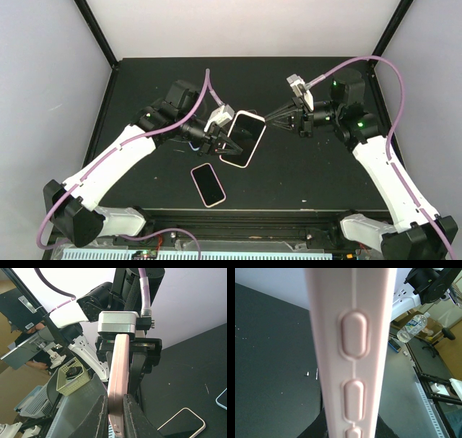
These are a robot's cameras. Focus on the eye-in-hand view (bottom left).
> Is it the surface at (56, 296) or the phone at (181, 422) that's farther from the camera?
surface at (56, 296)
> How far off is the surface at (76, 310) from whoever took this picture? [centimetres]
33.4
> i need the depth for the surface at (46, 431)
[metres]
0.737
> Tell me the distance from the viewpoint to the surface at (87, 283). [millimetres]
665
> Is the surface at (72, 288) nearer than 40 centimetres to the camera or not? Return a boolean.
false
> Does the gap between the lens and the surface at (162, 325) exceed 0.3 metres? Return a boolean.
true
